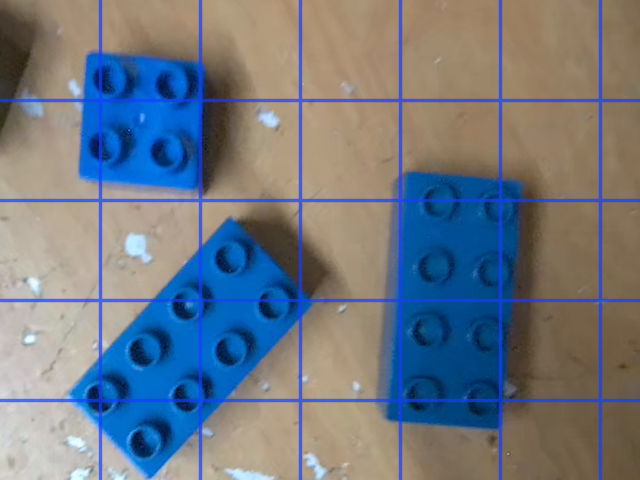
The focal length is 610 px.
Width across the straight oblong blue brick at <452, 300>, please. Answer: 0.034 metres
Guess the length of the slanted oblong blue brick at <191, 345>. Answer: 0.063 metres
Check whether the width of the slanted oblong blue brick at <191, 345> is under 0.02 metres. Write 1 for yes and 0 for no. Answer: 0
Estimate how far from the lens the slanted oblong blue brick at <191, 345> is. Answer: 0.163 metres
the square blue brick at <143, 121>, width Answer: 0.033 metres
